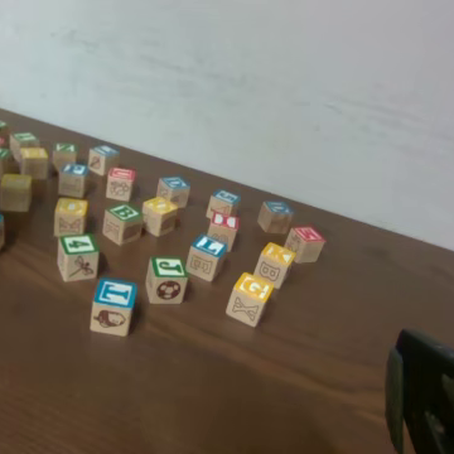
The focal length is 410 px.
Q: A lid slides in horizontally and hides the yellow-faced cube at x=251, y=291 only after hiding the blue-edged cube at x=114, y=298. From which side of the image does it enter: right or left? Return JSON.
A: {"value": "left"}
Q: Would it be false to say the blue-edged cube at x=114, y=298 is to the left of the yellow-faced cube at x=251, y=291 from the camera's view? Return JSON.
A: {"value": "no"}
